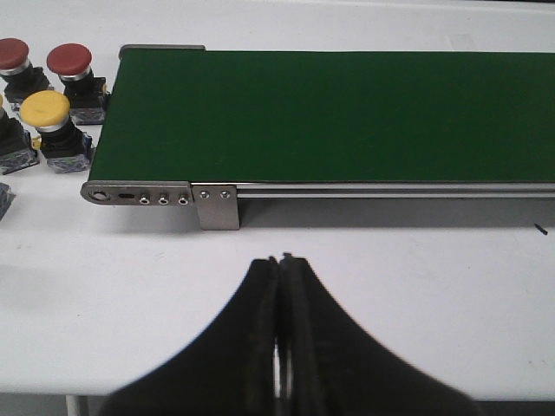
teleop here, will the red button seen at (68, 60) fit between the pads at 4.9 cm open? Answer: yes
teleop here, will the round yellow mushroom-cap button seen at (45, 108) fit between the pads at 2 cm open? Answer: no
